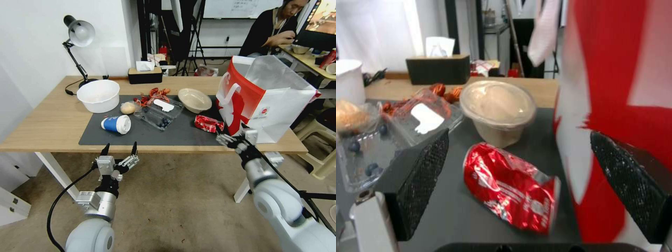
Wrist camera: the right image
> If I'm looking through this camera, how far away is the crumpled red wrapper seen at [510, 185] in cm? Leave out the unit.
22.7
> How long is the crumpled red wrapper seen at [510, 185] at its longest point in cm? Leave out the unit.
14.0
